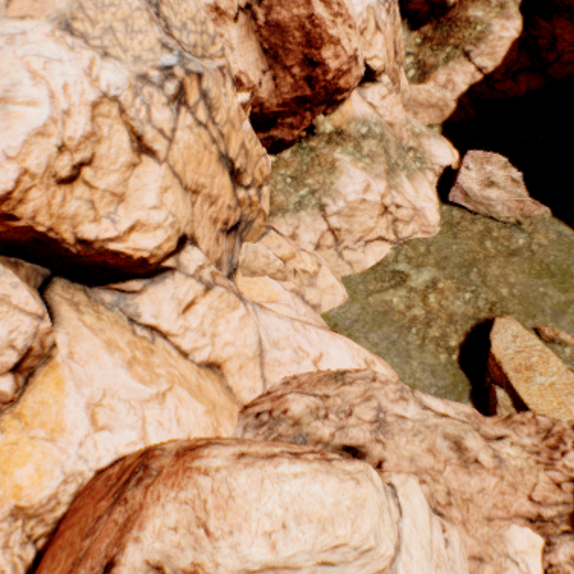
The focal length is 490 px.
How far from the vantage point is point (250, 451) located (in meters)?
5.56

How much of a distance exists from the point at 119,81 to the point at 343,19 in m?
7.95

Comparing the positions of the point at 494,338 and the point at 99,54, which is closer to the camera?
the point at 99,54

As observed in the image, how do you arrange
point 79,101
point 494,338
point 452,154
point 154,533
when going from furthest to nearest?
1. point 452,154
2. point 494,338
3. point 79,101
4. point 154,533

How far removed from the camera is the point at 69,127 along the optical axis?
6.83m

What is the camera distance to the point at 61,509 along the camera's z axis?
7216mm

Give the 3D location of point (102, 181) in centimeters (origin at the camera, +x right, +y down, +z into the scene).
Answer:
(-280, -166, 760)

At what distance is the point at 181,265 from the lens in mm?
9278

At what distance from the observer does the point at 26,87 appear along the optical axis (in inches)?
263

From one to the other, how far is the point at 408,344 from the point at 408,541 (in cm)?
811

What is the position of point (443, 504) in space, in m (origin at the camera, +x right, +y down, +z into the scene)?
(2.60, 3.48, 8.31)

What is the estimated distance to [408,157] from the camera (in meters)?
17.1

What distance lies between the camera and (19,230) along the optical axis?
689cm

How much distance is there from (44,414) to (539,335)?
37.6ft

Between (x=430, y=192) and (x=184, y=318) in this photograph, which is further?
(x=430, y=192)

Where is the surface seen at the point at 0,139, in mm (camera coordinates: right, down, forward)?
(-3588, -1910, 6298)

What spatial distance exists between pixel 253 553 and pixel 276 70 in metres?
11.9

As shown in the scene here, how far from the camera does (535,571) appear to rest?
28.5 ft

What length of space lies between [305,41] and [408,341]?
8.80 meters

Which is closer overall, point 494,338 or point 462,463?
point 462,463

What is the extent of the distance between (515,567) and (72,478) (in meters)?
7.02

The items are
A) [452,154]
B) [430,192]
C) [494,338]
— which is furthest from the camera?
[452,154]

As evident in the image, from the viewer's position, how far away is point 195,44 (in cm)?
972
